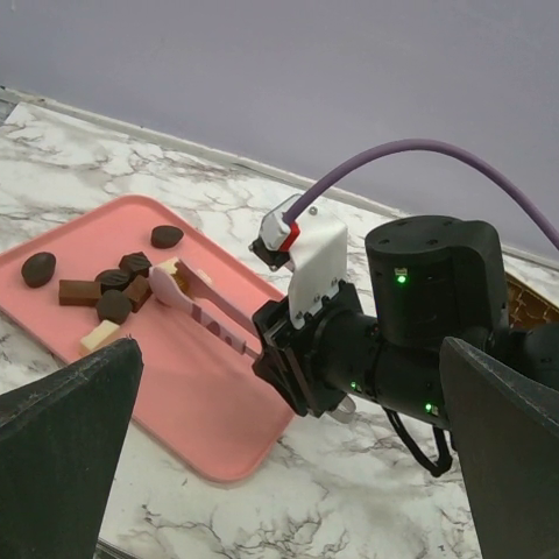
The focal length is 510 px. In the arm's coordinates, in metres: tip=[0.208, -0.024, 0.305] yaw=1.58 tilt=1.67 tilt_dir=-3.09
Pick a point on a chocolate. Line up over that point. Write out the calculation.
Chocolate: at (39, 264)
Going straight down, the gripper lands: below the image
Gap right in the image ≈ -0.155 m
Gap up in the image ≈ 0.254 m
Image right, in the arm's axes = (cos(yaw), sin(yaw)) = (cos(1.58), sin(1.58)) = (-0.009, 1.000)
Image up, in the arm's axes = (-sin(yaw), cos(yaw)) = (-1.000, -0.009)
Move = gap right × image right + gap up × image up = -0.155 × (-0.009, 1.000) + 0.254 × (-1.000, -0.009) = (-0.253, -0.157) m
New position = tip + move = (0.208, -0.024) + (-0.253, -0.157) = (-0.045, -0.181) m
Length of the move = √((-0.253)² + (-0.157)²) = 0.298 m
Lined up to begin with (within 0.02 m)? 0.298 ≥ 0.02, so no
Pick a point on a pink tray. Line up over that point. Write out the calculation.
Pink tray: at (211, 410)
Going straight down, the gripper lands: below the image
Gap right in the image ≈ 0.028 m
Gap up in the image ≈ 0.157 m
Image right, in the arm's axes = (cos(yaw), sin(yaw)) = (cos(1.58), sin(1.58)) = (-0.009, 1.000)
Image up, in the arm's axes = (-sin(yaw), cos(yaw)) = (-1.000, -0.009)
Move = gap right × image right + gap up × image up = 0.028 × (-0.009, 1.000) + 0.157 × (-1.000, -0.009) = (-0.157, 0.027) m
New position = tip + move = (0.208, -0.024) + (-0.157, 0.027) = (0.051, 0.003) m
Length of the move = √((-0.157)² + 0.027²) = 0.159 m
Lined up to begin with (within 0.02 m)? 0.159 ≥ 0.02, so no
